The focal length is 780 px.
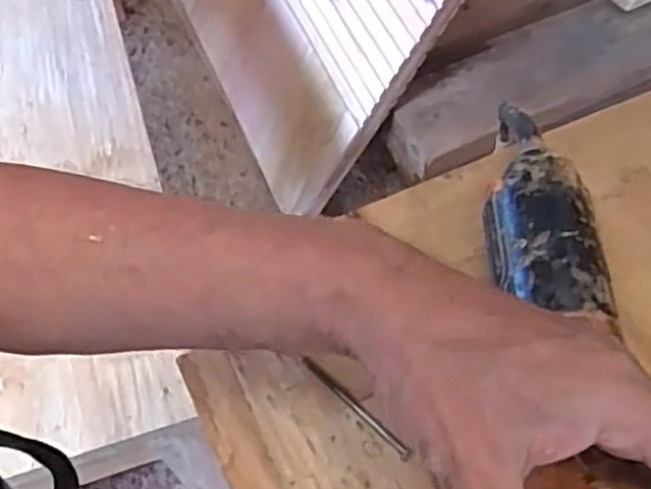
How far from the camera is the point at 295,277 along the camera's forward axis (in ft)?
0.95

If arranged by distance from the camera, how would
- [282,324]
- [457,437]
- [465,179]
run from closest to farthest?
[457,437]
[282,324]
[465,179]

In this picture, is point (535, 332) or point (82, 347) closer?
point (535, 332)

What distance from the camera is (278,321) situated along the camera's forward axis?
295 mm

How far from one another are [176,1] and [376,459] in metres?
1.58

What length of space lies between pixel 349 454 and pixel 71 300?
15.5 centimetres

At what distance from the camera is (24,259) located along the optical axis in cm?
31.1

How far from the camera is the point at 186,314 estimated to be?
0.31 meters

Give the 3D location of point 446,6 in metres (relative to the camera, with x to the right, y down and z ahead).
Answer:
(0.176, -0.346, 1.130)

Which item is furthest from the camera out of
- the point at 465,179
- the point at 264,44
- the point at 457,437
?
the point at 264,44

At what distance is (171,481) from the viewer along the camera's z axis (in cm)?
130.7

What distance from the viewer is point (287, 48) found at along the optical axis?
145.6 centimetres

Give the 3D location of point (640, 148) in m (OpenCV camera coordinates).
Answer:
(0.185, -0.056, 0.456)

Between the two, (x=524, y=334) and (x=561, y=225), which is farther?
(x=561, y=225)

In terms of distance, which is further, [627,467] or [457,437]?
[627,467]

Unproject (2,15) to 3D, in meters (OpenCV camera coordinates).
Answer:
(-0.529, -0.375, 1.274)

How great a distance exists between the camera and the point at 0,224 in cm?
31.3

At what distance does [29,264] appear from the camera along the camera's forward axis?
0.31 metres

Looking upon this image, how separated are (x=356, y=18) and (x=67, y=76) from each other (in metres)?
0.47

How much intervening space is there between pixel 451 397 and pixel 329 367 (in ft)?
0.46

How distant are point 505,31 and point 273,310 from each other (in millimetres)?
1214

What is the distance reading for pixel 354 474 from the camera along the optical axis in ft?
1.24

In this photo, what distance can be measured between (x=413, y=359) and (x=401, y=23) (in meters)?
1.00
